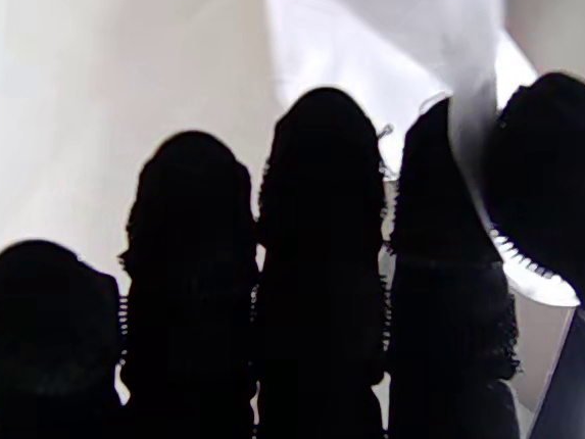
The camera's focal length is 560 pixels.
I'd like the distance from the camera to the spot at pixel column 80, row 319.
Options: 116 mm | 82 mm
82 mm
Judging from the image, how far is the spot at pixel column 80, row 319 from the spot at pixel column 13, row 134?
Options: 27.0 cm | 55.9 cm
55.9 cm
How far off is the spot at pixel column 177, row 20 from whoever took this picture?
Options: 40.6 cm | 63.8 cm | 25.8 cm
63.8 cm
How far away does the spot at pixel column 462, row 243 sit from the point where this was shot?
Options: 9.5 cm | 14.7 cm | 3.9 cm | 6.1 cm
9.5 cm
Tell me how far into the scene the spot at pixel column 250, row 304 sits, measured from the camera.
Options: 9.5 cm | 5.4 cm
9.5 cm
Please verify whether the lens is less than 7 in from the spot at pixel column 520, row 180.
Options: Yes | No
Yes
